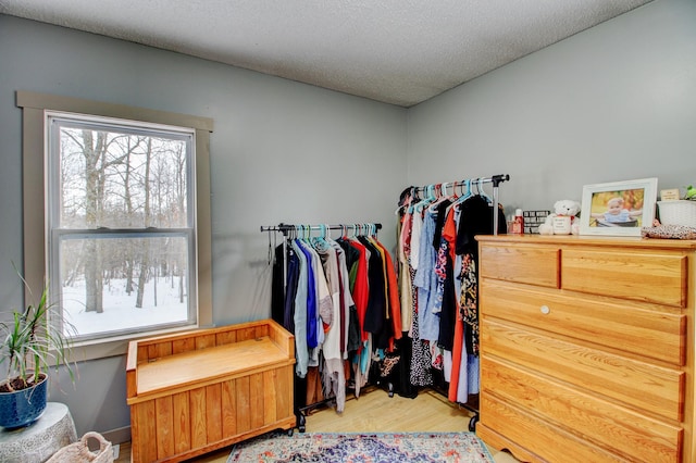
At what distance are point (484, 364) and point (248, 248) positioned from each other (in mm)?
1793

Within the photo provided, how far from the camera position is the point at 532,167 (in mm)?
2330

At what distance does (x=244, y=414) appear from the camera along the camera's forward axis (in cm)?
199

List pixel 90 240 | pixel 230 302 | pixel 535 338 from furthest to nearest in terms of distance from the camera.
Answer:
pixel 230 302 > pixel 90 240 > pixel 535 338

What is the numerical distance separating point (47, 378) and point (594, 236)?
114 inches

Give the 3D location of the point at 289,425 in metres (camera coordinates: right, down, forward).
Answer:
(-0.37, 1.23, 2.12)

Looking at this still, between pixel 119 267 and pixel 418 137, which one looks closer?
pixel 119 267

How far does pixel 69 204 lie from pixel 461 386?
2.71 metres

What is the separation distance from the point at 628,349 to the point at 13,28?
350 cm

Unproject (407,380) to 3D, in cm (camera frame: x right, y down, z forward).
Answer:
(47, 118, 264)

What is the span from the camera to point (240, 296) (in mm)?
2506

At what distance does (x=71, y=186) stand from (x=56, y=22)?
0.93m

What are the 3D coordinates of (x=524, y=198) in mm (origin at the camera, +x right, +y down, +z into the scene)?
(1259, -236, 2387)

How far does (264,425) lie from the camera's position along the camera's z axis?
205cm

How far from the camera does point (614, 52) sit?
192cm

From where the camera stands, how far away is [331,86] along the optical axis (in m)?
2.85

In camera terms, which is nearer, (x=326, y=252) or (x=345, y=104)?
(x=326, y=252)

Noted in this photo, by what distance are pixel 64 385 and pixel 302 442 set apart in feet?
4.77

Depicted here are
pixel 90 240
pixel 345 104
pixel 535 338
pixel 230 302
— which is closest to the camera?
pixel 535 338

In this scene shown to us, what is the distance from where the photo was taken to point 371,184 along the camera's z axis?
3.16 metres

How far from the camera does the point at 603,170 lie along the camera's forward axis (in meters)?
1.97

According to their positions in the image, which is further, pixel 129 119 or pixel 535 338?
pixel 129 119

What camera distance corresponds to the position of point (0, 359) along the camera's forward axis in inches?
70.8
